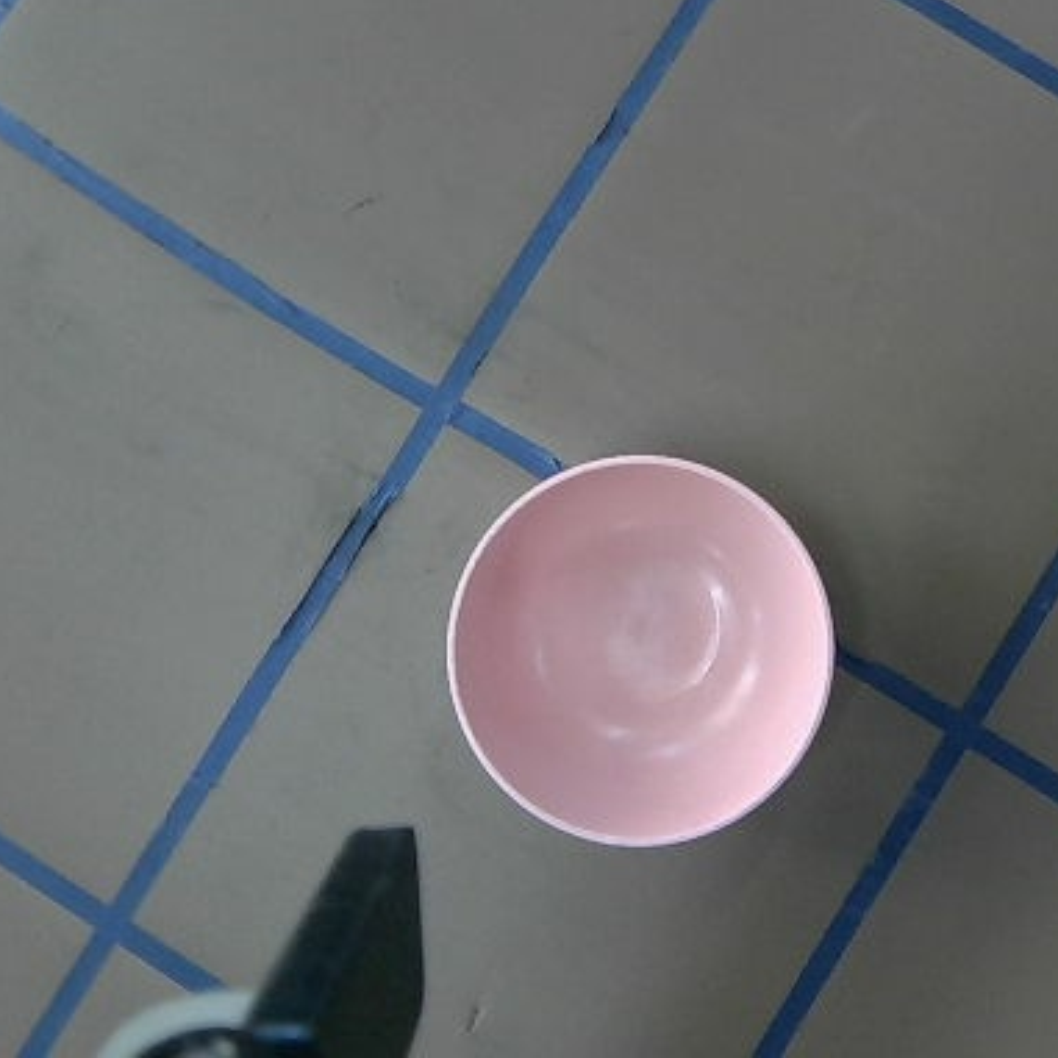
### With the gripper opened to 4 in, will the small round pink plastic bowl at (x=637, y=615) fit between the fingers?
1) No 2) Yes
1) No

